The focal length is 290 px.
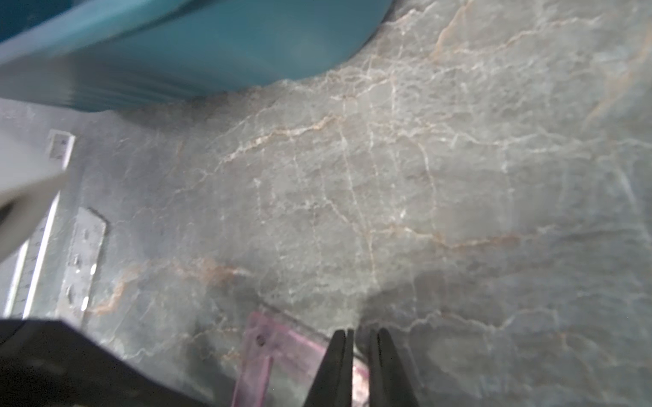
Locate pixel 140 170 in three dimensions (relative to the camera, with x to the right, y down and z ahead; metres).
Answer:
(-0.103, -0.018, 0.174)

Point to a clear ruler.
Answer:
(87, 259)

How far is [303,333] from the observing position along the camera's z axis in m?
0.12

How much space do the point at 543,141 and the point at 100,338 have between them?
0.785ft

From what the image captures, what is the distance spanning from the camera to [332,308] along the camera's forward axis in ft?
0.36

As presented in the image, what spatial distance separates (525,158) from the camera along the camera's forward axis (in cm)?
7.9

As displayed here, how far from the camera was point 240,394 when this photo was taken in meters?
0.13

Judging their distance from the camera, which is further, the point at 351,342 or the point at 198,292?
the point at 198,292

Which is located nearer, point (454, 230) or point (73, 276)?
point (454, 230)

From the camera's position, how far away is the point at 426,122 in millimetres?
94

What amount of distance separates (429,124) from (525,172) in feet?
0.11

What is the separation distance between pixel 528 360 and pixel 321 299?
6.9 centimetres

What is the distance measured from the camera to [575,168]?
0.239 feet

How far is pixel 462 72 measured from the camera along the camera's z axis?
0.288 feet

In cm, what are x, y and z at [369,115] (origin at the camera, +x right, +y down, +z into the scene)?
(1.6, -3.0, 10.4)

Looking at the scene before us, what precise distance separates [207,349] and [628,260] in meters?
0.16

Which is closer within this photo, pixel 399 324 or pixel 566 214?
pixel 566 214

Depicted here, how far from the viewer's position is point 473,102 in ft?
0.28
